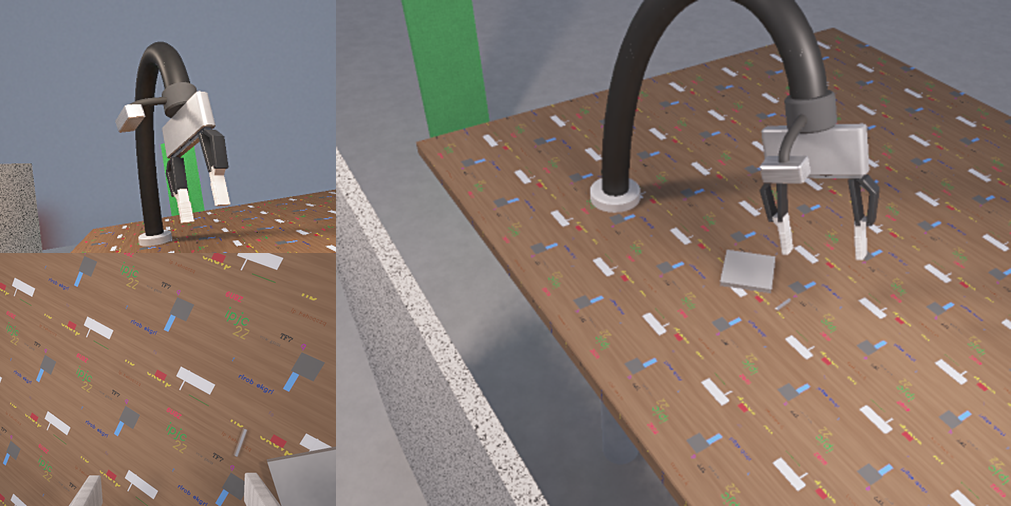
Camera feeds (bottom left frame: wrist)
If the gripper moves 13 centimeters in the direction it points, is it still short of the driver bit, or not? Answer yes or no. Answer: No.
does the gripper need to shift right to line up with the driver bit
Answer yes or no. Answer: Yes.
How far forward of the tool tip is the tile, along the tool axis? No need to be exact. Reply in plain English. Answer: The forward offset of the tile from the gripper's fingertips along the tool axis is 7 centimeters.
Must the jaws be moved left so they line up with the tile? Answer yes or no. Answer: No.
